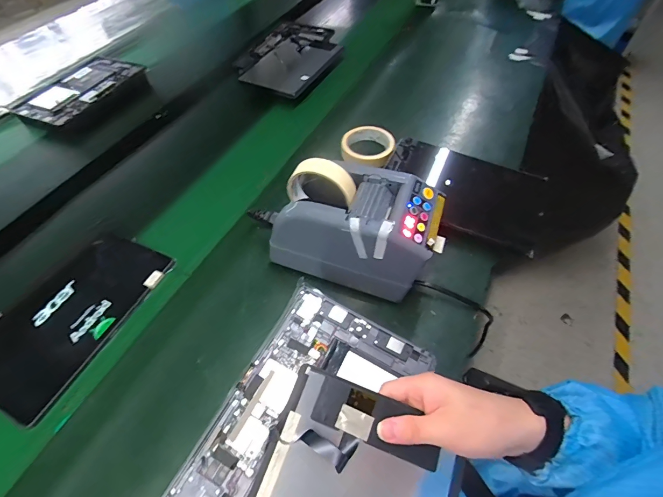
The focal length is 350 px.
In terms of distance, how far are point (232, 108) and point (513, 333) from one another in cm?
110.2

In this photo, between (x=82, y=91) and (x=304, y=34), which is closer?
(x=82, y=91)

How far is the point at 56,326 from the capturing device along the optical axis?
46.8cm

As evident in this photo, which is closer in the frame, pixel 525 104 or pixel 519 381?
pixel 525 104

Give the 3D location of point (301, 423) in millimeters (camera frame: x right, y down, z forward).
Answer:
(-26, 152, 306)

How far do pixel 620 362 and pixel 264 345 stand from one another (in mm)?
1259

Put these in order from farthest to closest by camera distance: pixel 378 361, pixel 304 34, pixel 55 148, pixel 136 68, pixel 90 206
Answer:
pixel 304 34, pixel 136 68, pixel 55 148, pixel 90 206, pixel 378 361

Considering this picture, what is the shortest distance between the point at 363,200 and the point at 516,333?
40.27 inches

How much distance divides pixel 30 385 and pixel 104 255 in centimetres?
18.8

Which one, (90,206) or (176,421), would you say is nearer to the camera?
(176,421)

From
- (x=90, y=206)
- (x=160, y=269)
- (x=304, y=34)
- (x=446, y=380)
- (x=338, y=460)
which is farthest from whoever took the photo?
(x=304, y=34)

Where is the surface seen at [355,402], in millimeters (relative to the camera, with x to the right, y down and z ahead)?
(22, 138, 316)

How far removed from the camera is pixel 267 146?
720mm

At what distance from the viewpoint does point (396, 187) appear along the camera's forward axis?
0.440 metres

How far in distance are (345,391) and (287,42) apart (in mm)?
858

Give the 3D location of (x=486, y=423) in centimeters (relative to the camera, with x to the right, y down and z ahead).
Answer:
(12.9, 14.6, 29.4)

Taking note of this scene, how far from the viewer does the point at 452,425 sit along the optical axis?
0.296 metres

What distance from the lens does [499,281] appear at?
50.90 inches

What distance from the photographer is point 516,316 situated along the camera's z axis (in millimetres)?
1220

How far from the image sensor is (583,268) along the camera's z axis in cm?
130.8

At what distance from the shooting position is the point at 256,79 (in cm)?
94.9

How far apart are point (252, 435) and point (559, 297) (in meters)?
1.273

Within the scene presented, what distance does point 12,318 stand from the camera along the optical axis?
47.6 centimetres
